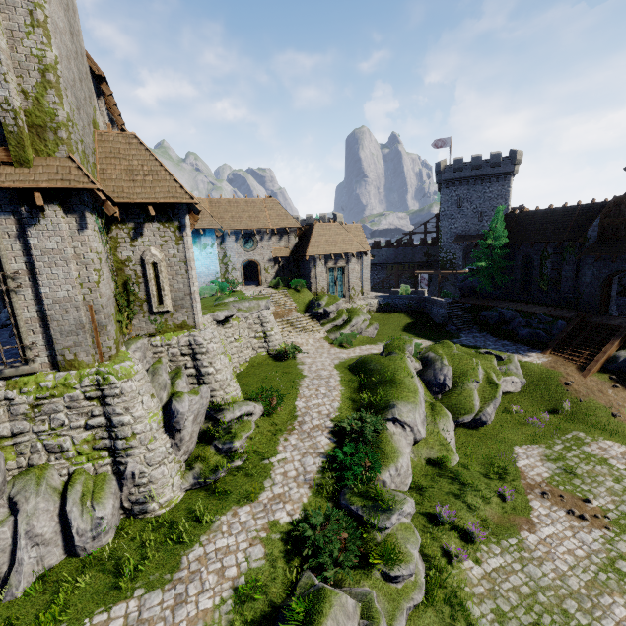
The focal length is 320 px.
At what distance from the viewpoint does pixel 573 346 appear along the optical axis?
2287cm

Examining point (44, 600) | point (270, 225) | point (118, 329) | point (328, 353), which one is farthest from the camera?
point (270, 225)

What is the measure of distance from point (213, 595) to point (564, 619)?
988cm

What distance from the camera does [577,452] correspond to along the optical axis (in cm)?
1572

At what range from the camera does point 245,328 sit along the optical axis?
863 inches

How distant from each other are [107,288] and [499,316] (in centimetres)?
3032

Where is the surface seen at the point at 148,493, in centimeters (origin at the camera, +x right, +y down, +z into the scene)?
(-554, 608, 1061)

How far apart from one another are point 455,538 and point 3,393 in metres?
15.7

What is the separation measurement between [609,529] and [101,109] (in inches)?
1099

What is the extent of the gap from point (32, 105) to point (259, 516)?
14.4 metres

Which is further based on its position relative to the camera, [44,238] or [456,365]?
[456,365]

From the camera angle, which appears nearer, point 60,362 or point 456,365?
point 60,362

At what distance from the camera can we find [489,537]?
1149 centimetres

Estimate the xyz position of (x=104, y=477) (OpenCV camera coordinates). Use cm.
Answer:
(-686, 541, 1033)

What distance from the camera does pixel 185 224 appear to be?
13874mm

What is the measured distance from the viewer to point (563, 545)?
11.1 m

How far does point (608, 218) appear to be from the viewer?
948 inches

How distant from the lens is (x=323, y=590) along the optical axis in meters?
7.83

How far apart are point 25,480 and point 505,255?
40.9 meters

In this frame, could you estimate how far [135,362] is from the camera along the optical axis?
446 inches

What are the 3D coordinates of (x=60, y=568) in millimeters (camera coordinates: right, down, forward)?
(-7280, 7370, 9077)

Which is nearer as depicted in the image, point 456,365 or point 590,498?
point 590,498

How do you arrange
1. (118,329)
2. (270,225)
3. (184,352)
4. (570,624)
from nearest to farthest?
(570,624) < (118,329) < (184,352) < (270,225)
